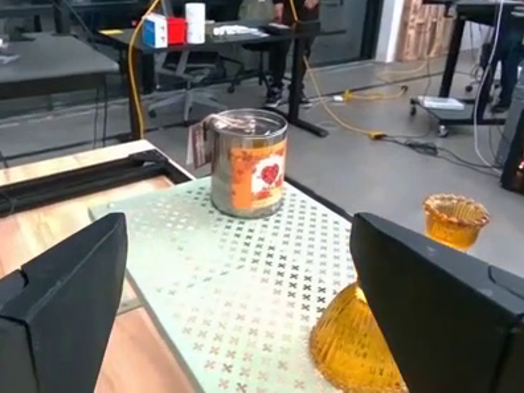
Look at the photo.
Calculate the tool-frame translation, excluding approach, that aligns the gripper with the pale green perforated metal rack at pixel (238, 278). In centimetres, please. The gripper should go 1.5cm to the right and 16.2cm down.
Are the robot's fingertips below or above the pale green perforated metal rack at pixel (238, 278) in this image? In the image, the robot's fingertips are above the pale green perforated metal rack at pixel (238, 278).
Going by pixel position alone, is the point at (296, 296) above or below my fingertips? In the frame, the point at (296, 296) is below the fingertips.
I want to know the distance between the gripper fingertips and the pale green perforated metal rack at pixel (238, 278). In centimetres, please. Estimated at 25.6cm.
